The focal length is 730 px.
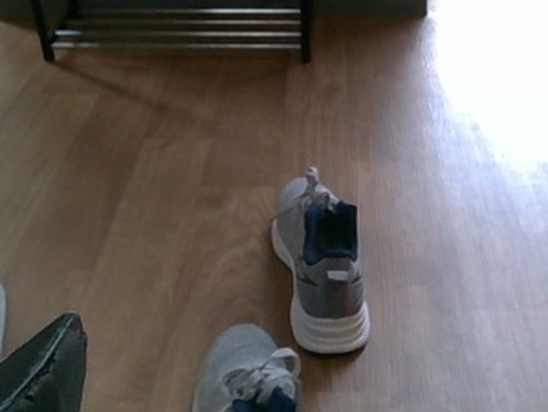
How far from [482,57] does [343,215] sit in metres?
0.78

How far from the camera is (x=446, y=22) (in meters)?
1.54

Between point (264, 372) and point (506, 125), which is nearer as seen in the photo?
point (264, 372)

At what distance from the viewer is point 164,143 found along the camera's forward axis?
115.9 centimetres

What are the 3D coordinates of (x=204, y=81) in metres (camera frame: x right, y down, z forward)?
(-0.124, -0.227, 1.334)

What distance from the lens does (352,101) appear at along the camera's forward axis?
1.25m

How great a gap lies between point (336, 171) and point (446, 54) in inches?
18.86

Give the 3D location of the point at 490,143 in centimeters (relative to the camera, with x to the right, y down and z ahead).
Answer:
(34.3, -9.9, 113.0)

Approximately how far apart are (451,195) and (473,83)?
1.202 ft

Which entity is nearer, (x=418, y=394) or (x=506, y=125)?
(x=418, y=394)

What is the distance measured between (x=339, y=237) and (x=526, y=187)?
410 mm

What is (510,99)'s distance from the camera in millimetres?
1247

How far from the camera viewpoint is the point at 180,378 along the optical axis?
778mm

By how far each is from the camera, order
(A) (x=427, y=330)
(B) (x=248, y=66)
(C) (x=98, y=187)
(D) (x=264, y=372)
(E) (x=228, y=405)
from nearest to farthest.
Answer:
(D) (x=264, y=372) < (E) (x=228, y=405) < (A) (x=427, y=330) < (C) (x=98, y=187) < (B) (x=248, y=66)

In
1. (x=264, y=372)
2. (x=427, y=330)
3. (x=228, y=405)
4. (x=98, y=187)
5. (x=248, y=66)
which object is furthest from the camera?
(x=248, y=66)

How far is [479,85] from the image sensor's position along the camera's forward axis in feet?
4.25

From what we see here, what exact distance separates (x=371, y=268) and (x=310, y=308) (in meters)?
0.15

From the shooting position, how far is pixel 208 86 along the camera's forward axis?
1.31 m

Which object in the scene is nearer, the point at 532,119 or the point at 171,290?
the point at 171,290

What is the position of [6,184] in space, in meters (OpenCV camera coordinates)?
(-0.383, -0.033, 1.082)

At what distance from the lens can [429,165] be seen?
108.6 centimetres

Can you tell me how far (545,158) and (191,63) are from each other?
26.63 inches

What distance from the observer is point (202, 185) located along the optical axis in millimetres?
1061
